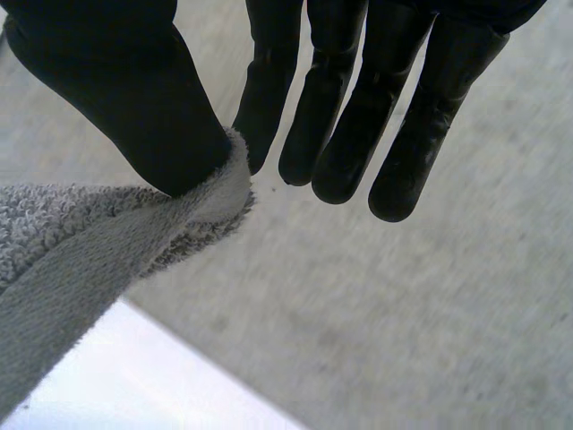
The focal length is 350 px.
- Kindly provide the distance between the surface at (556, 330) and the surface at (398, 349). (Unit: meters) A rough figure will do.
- 0.24 metres.
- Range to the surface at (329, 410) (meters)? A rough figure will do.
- 0.61 metres.
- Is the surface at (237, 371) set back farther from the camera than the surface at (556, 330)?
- Yes.
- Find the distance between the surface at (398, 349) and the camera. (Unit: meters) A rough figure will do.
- 0.59 metres.
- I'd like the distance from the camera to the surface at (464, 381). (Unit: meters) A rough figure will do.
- 0.56 metres.
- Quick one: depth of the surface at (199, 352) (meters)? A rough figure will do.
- 0.67 metres.
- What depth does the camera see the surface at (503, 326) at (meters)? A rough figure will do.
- 0.56 metres.
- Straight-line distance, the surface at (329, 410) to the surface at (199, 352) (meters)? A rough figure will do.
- 0.26 metres.
